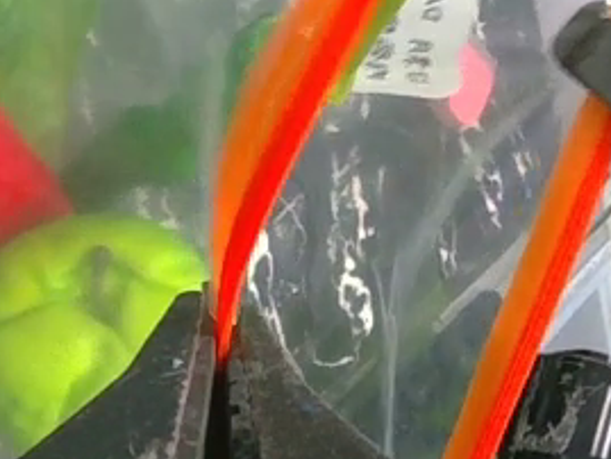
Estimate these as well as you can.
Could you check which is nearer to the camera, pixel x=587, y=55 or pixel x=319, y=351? Pixel x=587, y=55.
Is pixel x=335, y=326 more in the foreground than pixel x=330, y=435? No.
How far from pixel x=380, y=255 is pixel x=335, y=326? Around 2.2 inches.
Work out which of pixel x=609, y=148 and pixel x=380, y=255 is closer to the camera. Pixel x=609, y=148.
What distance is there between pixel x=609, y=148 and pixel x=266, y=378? Around 4.8 inches.
